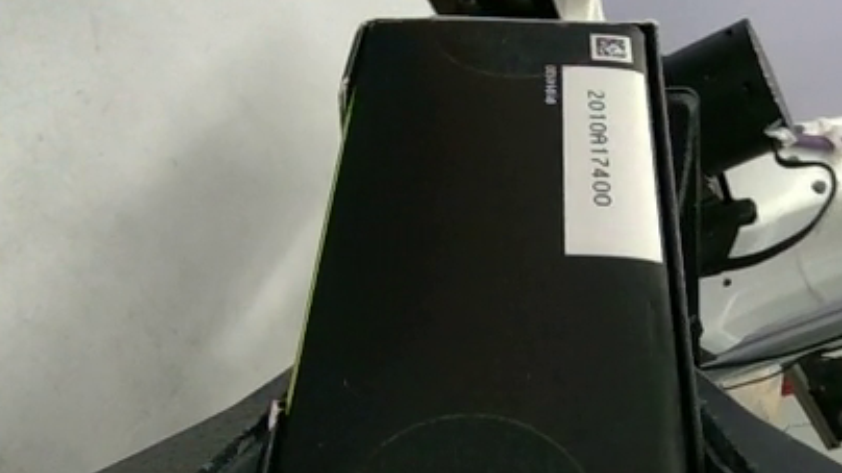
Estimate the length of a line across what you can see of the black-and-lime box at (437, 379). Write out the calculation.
True size: about 5.0 cm
Endpoints: (294, 379), (692, 379)
Size in the image = 692 - 294 = 398 px
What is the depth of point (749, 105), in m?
0.328
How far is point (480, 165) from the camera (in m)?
0.123
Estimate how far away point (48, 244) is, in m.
0.355
